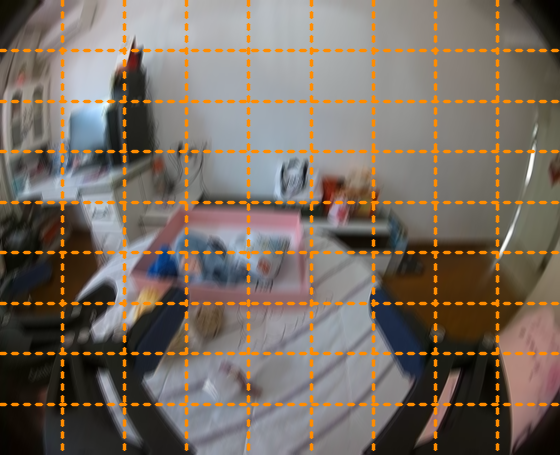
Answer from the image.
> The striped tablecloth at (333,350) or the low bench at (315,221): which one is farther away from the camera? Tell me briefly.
The low bench is the farther one.
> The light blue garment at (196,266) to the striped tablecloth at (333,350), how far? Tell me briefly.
Approximately 0.231m.
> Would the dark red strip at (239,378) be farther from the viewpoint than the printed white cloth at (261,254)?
nope
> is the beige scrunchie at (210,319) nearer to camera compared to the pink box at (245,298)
yep
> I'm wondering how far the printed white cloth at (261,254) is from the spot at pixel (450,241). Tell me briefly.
roughly 2.261m
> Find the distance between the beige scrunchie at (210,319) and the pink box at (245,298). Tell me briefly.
Estimated: 0.061m.
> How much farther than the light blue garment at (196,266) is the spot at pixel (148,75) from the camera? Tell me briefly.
I'd say 0.688m.
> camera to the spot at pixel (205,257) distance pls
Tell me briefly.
The camera is 0.340m from the spot at pixel (205,257).
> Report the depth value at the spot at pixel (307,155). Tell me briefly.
1.324m from the camera.
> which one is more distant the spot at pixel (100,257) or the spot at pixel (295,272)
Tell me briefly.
The spot at pixel (100,257) is further.
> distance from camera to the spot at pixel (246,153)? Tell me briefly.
It's 1.316m away.
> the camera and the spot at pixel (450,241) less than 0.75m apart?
nope
